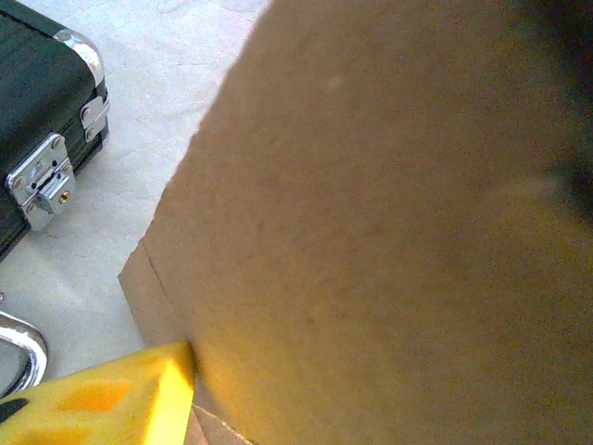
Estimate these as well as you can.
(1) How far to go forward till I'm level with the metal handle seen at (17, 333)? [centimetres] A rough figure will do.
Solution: About 3 centimetres.
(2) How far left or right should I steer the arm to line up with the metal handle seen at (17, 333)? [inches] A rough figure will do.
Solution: 4 inches left, roughly.
